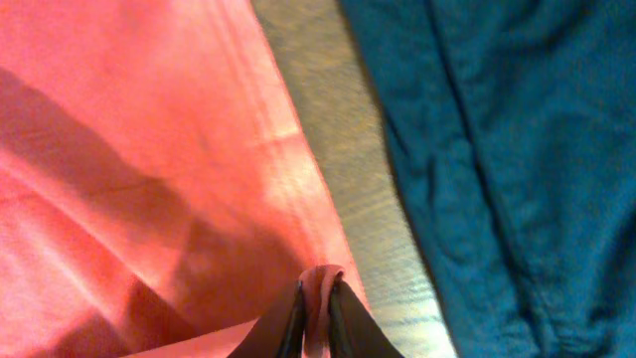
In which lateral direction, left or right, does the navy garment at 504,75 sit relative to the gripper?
right
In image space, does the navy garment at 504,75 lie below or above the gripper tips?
above
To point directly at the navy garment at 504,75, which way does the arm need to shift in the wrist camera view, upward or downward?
up
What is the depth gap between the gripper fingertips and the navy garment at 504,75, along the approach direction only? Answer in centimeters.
7.3
